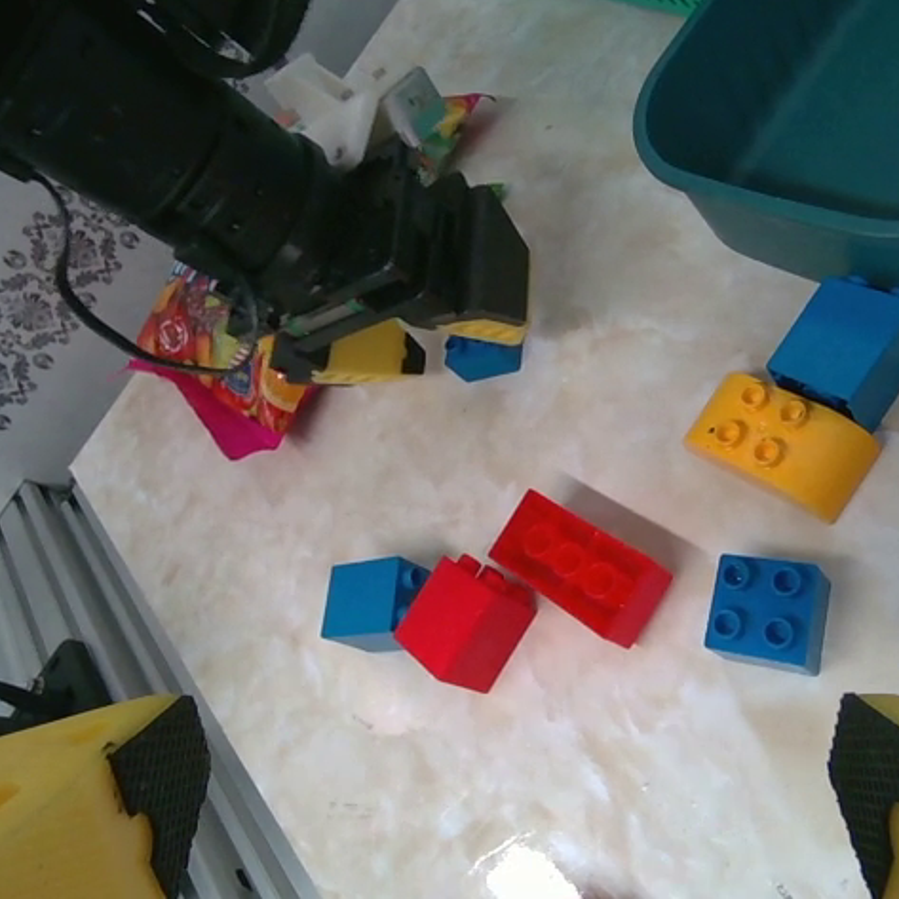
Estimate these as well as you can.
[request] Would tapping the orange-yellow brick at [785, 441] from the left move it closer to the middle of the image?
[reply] no
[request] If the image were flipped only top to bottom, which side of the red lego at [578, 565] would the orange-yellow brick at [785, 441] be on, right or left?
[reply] right
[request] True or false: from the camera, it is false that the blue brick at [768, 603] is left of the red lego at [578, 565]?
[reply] true
